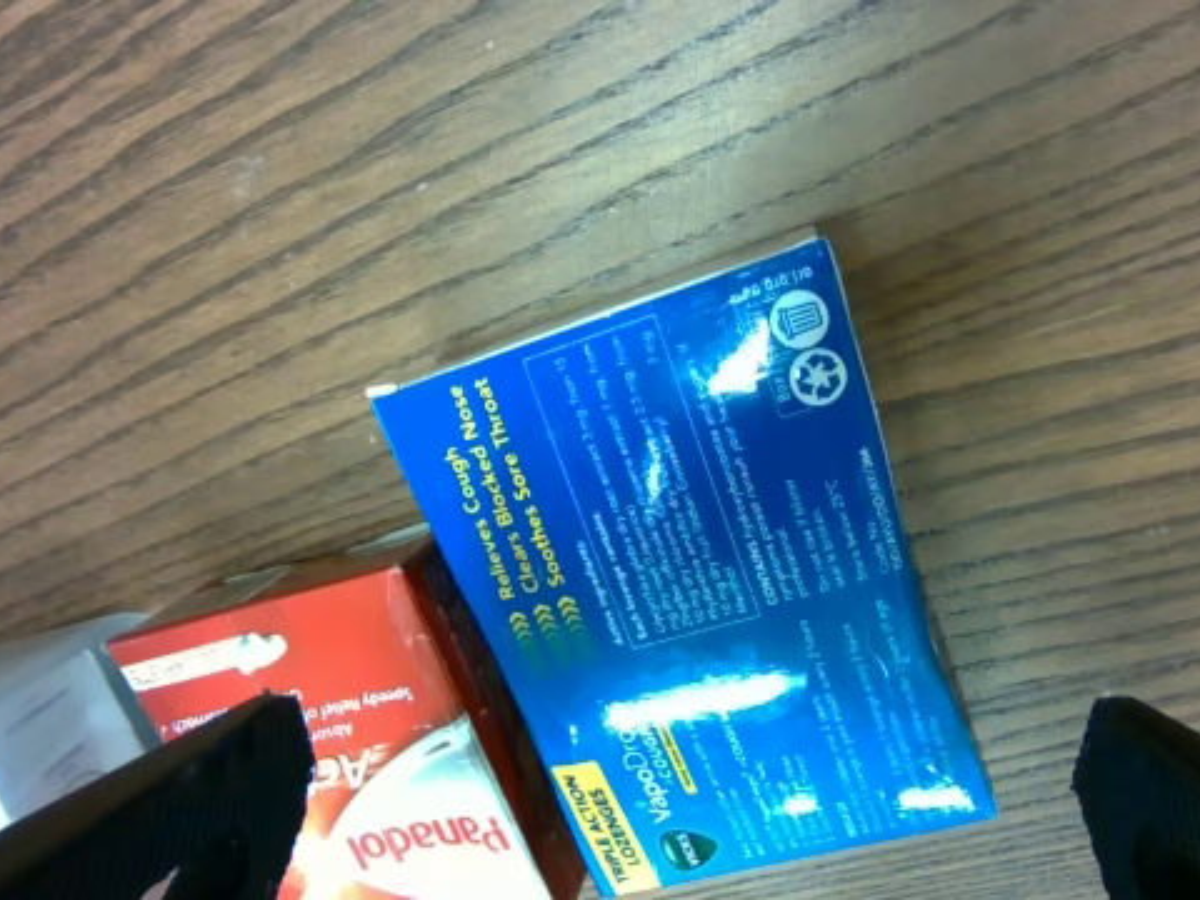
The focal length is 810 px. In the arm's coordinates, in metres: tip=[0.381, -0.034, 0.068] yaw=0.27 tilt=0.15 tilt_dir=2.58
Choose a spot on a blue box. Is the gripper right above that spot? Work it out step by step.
Blue box: at (691, 563)
Spot straight below the gripper: (710, 575)
Offset right in the picture ≈ -0.004 m
Offset up in the picture ≈ 0.001 m
Picture right, in the arm's axes = (cos(yaw), sin(yaw)) = (cos(0.27), sin(0.27)) = (0.964, 0.267)
Picture up, in the arm's axes = (-sin(yaw), cos(yaw)) = (-0.267, 0.964)
Move = offset right · picture right + offset up · picture up = -0.004 · (0.964, 0.267) + 0.001 · (-0.267, 0.964) = (-0.004, 0.000) m
Target = tip + move = (0.381, -0.034) + (-0.004, 0.000) = (0.377, -0.034) m
Distance to move = √((-0.004)² + 0.000²) = 0.004 m
Lined up (within 0.02 m)? 0.004 < 0.02, so yes
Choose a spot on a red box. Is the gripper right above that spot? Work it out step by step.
Red box: at (353, 748)
Spot straight below the gripper: (710, 575)
Offset right in the picture ≈ -0.071 m
Offset up in the picture ≈ -0.045 m
Picture right, in the arm's axes = (cos(yaw), sin(yaw)) = (cos(0.27), sin(0.27)) = (0.964, 0.267)
Picture up, in the arm's axes = (-sin(yaw), cos(yaw)) = (-0.267, 0.964)
Move = offset right · picture right + offset up · picture up = -0.071 · (0.964, 0.267) + (-0.045) · (-0.267, 0.964) = (-0.056, -0.062) m
Target = tip + move = (0.381, -0.034) + (-0.056, -0.062) = (0.325, -0.096) m
Distance to move = √((-0.056)² + (-0.062)²) = 0.084 m
Lined up (within 0.02 m)? 0.084 ≥ 0.02, so no
